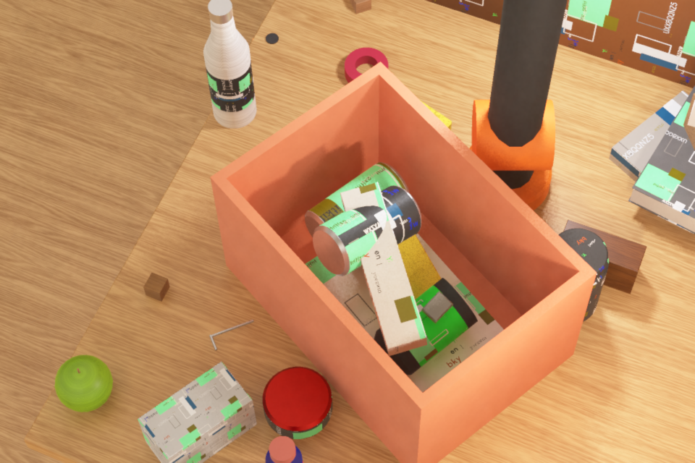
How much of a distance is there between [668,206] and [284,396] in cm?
54.9

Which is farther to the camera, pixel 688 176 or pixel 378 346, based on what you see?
pixel 688 176

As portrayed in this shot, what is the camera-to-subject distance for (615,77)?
205.2cm

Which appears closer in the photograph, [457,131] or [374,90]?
[374,90]

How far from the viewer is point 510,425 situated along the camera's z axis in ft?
5.901

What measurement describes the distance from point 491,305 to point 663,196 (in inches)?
10.33

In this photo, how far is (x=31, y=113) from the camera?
3.111 meters

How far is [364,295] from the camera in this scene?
1.859 meters

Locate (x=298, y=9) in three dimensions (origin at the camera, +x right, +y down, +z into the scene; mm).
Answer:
(-71, -320, 2119)

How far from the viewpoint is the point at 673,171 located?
6.238 feet

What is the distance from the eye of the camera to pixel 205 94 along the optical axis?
3129 mm

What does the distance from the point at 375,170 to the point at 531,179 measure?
9.21 inches

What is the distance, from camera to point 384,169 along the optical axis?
1818 mm

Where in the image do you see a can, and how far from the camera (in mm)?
(365, 230), 1715 mm

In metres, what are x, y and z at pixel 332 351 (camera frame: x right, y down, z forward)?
(-0.018, 0.142, 1.733)

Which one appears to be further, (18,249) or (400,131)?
(18,249)

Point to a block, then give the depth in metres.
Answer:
[436,307], 1.740 metres

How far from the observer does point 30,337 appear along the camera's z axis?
9.358 ft

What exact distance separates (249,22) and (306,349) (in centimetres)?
152.9
